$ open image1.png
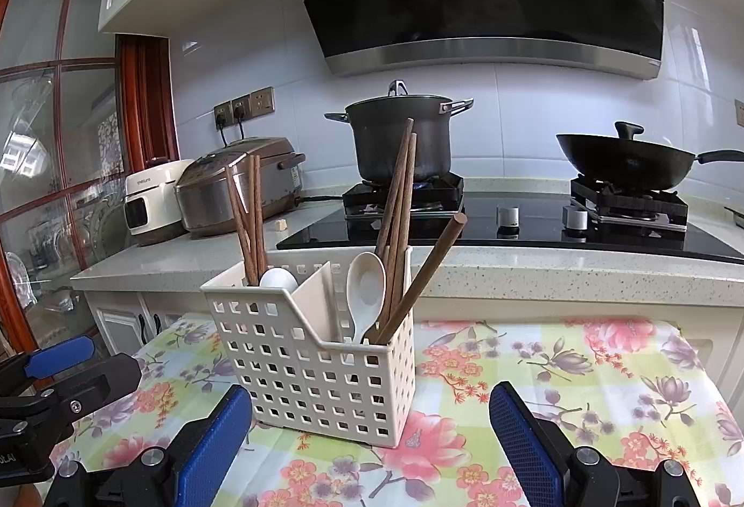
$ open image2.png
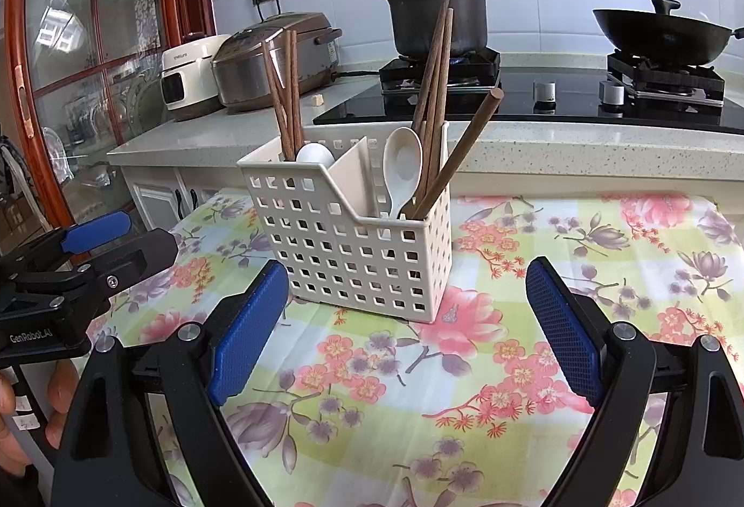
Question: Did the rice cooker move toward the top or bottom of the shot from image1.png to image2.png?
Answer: Top.

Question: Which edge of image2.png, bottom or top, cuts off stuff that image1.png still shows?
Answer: Top.

